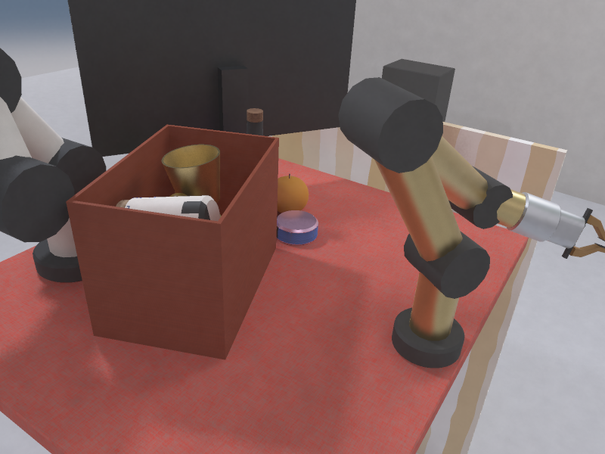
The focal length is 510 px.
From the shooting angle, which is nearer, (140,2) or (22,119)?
(22,119)

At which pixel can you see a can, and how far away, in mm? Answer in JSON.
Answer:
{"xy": [296, 228], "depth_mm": 974}

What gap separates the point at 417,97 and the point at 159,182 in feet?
1.727

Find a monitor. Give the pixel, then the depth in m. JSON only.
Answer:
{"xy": [209, 65], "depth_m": 1.008}

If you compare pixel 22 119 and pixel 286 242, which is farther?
pixel 286 242

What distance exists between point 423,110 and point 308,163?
950mm

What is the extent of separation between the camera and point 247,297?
0.801 meters

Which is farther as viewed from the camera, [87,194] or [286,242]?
[286,242]

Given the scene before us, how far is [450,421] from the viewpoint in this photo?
1538mm

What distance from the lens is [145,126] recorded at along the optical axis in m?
1.009

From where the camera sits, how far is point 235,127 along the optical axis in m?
1.066

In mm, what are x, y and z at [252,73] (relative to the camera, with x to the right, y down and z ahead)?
(-102, -315, 1055)

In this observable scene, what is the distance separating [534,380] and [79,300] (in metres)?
1.761

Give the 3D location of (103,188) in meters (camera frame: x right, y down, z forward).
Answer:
(-0.274, -0.053, 0.711)

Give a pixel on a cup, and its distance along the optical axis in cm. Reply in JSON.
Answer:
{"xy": [194, 175], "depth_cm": 76.0}

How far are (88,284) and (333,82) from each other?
2.304ft

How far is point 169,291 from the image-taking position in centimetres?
67.8

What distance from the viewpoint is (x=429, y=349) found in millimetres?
709

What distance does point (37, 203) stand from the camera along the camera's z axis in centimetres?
61.9

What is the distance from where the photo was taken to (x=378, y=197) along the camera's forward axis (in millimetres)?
1179
